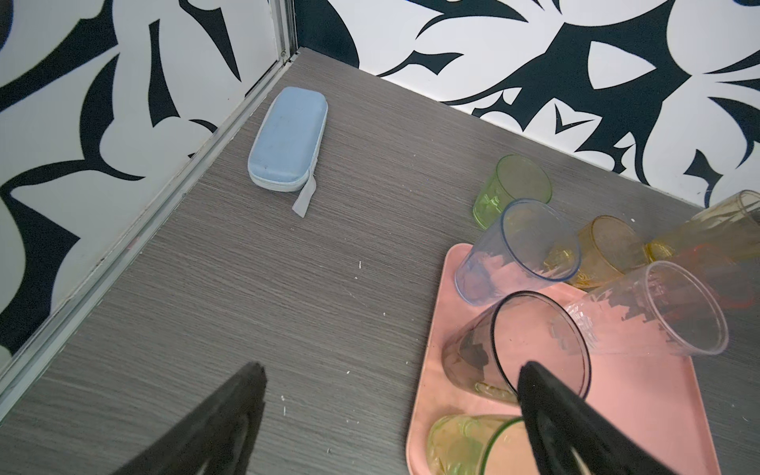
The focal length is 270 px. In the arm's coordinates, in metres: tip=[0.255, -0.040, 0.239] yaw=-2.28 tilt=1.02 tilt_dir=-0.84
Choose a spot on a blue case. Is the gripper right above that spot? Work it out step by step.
Blue case: at (283, 154)
Going straight down, the gripper lands at: (343, 393)
Gap right in the image ≈ -0.105 m
Gap up in the image ≈ 0.263 m
Image right, in the arm's axes = (cos(yaw), sin(yaw)) = (cos(-2.28), sin(-2.28)) = (-0.651, -0.759)
Image up, in the arm's axes = (-sin(yaw), cos(yaw)) = (0.759, -0.651)
Move = gap right × image right + gap up × image up = -0.105 × (-0.651, -0.759) + 0.263 × (0.759, -0.651) = (0.268, -0.092) m
Goal = tip + move = (0.255, -0.040) + (0.268, -0.092) = (0.523, -0.132) m
Length of the move = √(0.268² + (-0.092)²) = 0.283 m
Lined up (within 0.02 m)? 0.283 ≥ 0.02, so no
